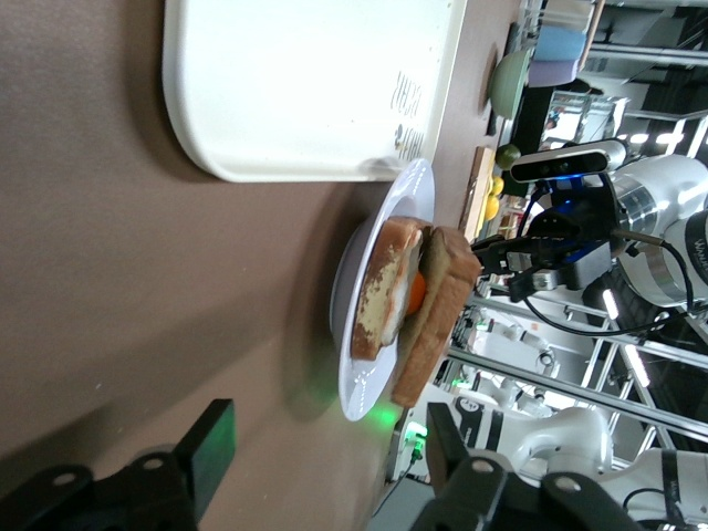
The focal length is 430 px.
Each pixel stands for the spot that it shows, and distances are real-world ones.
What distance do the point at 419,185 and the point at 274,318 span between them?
18.3 cm

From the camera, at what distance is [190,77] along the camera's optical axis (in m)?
0.139

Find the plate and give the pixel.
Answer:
(354, 377)

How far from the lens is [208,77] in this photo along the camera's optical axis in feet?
0.482

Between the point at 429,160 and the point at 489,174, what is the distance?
70.9 cm

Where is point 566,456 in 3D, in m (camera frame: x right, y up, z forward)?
(0.392, -0.348, 0.795)

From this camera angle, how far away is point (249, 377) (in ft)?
0.759

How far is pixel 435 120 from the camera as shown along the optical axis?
453 mm

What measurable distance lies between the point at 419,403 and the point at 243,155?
2.514ft

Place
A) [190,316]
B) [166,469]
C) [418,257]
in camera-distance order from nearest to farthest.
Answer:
[166,469] → [190,316] → [418,257]

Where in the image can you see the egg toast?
(382, 294)

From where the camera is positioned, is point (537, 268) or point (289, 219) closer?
point (289, 219)

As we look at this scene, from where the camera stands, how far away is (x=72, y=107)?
0.360 feet

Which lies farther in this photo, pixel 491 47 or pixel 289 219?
pixel 491 47

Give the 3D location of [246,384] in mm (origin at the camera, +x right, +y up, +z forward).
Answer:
(-60, -61, 231)

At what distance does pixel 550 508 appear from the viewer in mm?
97

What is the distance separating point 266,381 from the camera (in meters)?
0.251

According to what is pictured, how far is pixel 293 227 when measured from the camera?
0.238 metres

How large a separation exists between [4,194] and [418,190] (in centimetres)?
30.2
